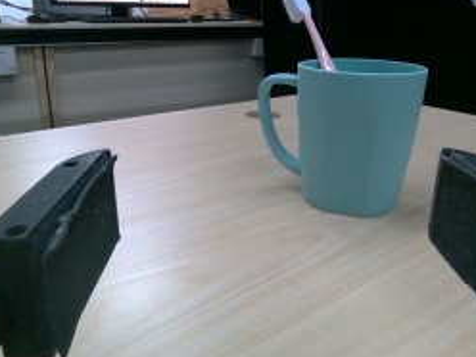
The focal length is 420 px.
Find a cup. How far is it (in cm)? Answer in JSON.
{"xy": [357, 100], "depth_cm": 25.8}
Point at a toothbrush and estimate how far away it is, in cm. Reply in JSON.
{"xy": [296, 2], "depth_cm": 33.2}
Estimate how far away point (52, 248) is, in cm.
6.7
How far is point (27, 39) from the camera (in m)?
1.05
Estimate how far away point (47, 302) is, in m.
0.07
